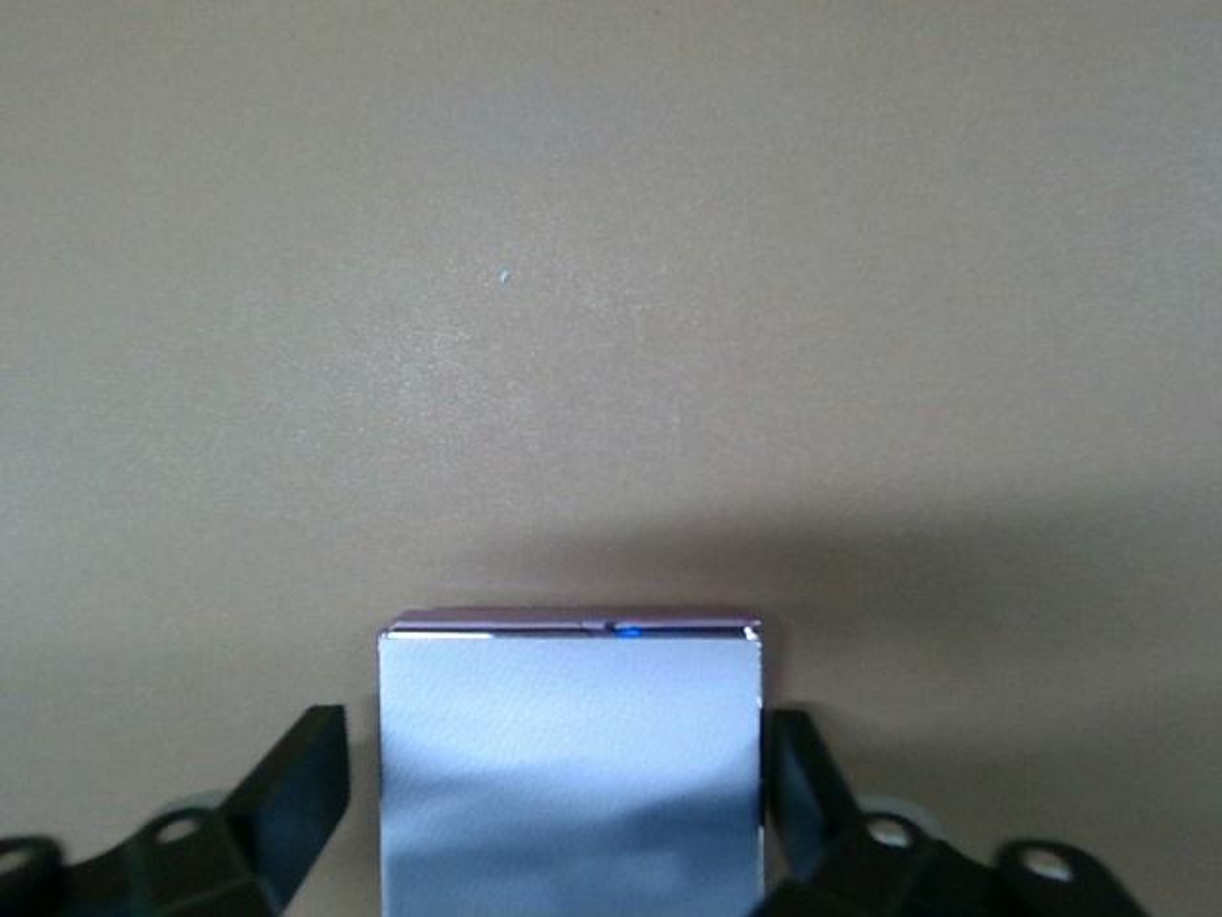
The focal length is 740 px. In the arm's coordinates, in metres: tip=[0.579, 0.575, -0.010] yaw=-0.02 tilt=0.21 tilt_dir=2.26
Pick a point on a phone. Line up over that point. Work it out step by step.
Phone: pixel (568, 763)
Where the gripper would land: (567, 730)
Gap right in the image ≈ 0.006 m
Gap up in the image ≈ 0.003 m
Image right, in the arm's axes = (cos(yaw), sin(yaw)) = (cos(-0.02), sin(-0.02)) = (1.000, -0.020)
Image up, in the arm's axes = (-sin(yaw), cos(yaw)) = (0.020, 1.000)
Move = gap right × image right + gap up × image up = 0.006 × (1.000, -0.020) + 0.003 × (0.020, 1.000) = (0.006, 0.003) m
Target = tip + move = (0.579, 0.575) + (0.006, 0.003) = (0.585, 0.578) m
Distance to move = √(0.006² + 0.003²) = 0.007 m
Lined up already (within 0.02 m)? 0.007 < 0.02, so yes
